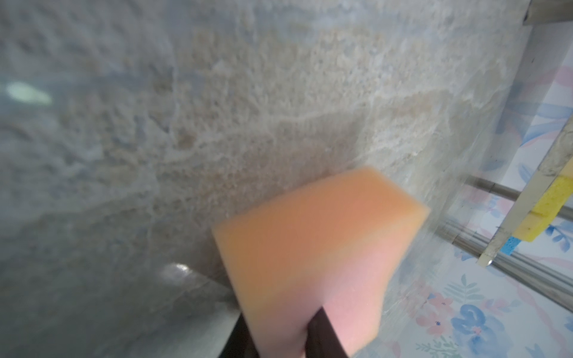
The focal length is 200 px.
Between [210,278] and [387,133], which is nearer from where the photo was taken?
[210,278]

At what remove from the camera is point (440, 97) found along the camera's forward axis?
128 millimetres

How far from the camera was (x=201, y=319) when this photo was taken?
0.077 metres

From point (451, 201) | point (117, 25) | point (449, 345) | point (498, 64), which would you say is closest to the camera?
point (117, 25)

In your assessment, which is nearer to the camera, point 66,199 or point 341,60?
point 66,199

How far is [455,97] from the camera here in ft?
0.466

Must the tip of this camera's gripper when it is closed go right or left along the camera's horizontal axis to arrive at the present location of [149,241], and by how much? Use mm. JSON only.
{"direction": "left", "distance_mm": 35}

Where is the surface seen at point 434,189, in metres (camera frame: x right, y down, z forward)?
(0.155, 0.005, 0.204)

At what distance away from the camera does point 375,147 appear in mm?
105

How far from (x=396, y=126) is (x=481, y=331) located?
0.911 meters

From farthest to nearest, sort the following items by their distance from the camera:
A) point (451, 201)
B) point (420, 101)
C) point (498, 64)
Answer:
1. point (451, 201)
2. point (498, 64)
3. point (420, 101)

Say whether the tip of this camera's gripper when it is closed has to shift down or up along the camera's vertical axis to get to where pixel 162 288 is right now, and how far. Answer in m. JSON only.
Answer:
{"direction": "up", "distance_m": 0.021}

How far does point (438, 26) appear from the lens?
0.314 ft

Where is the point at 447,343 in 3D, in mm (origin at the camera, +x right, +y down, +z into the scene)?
(539, 485, 649)

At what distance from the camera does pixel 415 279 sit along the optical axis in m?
0.361

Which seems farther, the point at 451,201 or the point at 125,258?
the point at 451,201

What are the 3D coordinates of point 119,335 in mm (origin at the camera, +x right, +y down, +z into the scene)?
(-48, 42, 59)

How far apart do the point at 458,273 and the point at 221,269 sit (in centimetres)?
99.7

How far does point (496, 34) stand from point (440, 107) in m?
0.066

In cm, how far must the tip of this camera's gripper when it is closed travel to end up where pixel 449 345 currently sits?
88.8

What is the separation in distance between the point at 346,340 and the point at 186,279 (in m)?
0.081

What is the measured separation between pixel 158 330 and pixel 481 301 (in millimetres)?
999

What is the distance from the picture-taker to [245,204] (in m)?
0.069

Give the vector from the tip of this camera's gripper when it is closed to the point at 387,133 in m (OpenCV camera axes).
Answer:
(0.057, -0.076, 0.013)

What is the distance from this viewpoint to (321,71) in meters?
0.067

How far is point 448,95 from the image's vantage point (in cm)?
13.3

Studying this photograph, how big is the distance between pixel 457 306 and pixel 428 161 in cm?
83.4
